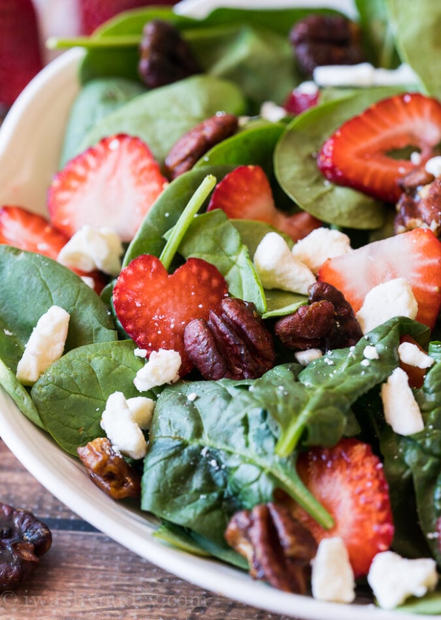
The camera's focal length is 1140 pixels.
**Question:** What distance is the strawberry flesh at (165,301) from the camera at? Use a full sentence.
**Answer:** Along the camera's viewing axis, the strawberry flesh at (165,301) is 33.1cm out.

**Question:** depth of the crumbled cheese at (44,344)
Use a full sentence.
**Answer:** From the lens, the crumbled cheese at (44,344) is about 32.9cm away.

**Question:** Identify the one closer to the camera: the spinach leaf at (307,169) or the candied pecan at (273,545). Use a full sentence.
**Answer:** The spinach leaf at (307,169) and the candied pecan at (273,545) differ in depth, and the closer of them is the candied pecan.

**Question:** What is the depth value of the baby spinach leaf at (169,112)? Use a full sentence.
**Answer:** From where the picture was taken, the baby spinach leaf at (169,112) is about 40.7cm away.

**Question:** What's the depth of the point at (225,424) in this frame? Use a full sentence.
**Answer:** In camera coordinates, the point at (225,424) has a depth of 29.8cm.

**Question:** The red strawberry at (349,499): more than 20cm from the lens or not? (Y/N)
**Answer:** Y.

